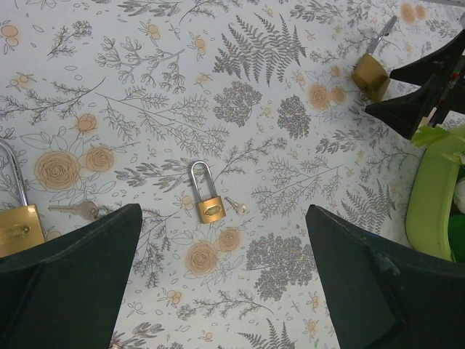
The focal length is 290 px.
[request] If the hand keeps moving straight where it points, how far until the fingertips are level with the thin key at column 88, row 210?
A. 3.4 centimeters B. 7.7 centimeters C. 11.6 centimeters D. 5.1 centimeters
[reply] B
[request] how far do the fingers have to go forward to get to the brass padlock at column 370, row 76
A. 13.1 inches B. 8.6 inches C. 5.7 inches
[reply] A
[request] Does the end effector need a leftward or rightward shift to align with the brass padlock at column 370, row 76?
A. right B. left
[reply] A
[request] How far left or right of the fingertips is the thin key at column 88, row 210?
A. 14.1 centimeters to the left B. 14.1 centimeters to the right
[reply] A
